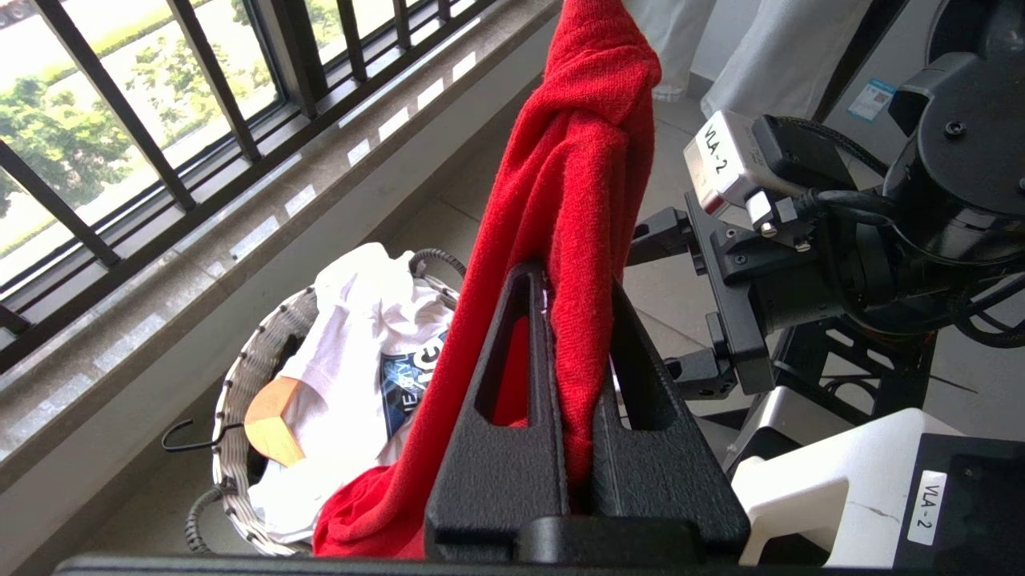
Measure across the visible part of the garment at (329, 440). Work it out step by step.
True size ≈ 37.5 cm
Edge pixels: (290, 541), (402, 255)
Apparent size = sqrt((402 - 290)^2 + (541 - 255)^2) = 307 px
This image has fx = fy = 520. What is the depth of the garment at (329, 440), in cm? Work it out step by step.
Depth = focal length * true size / apparent size = 520 * 37.5 / 307 = 63.5 cm
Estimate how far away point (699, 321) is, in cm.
114.2
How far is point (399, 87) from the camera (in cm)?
105.8
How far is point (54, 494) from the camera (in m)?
0.73
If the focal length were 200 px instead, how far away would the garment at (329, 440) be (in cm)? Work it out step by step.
Depth = focal length * true size / apparent size = 200 * 37.5 / 307 = 24.4 cm
